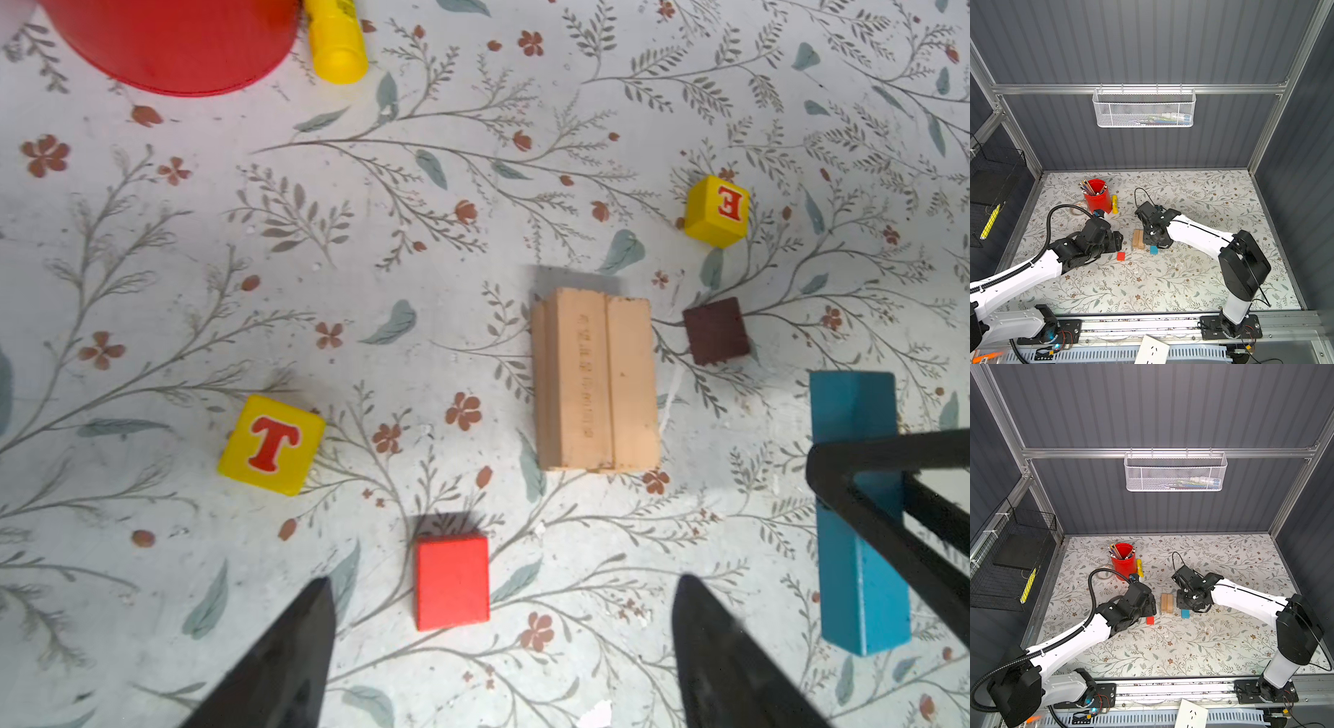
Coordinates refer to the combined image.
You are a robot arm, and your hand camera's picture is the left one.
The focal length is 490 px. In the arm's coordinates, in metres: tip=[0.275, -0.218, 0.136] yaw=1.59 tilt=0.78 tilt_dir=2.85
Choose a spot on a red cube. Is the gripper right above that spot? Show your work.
Red cube: at (452, 581)
Going straight down, the gripper lands at: (413, 533)
Offset right in the picture ≈ 0.015 m
Offset up in the picture ≈ -0.015 m
Picture right, in the arm's axes = (cos(yaw), sin(yaw)) = (cos(1.59), sin(1.59)) = (-0.019, 1.000)
Picture up, in the arm's axes = (-sin(yaw), cos(yaw)) = (-1.000, -0.019)
Move = offset right × picture right + offset up × picture up = 0.015 × (-0.019, 1.000) + (-0.015) × (-1.000, -0.019) = (0.015, 0.015) m
Goal = tip + move = (0.275, -0.218) + (0.015, 0.015) = (0.290, -0.203) m
Distance to move = √(0.015² + 0.015²) = 0.021 m
Lined up (within 0.02 m)? 0.021 ≥ 0.02, so no
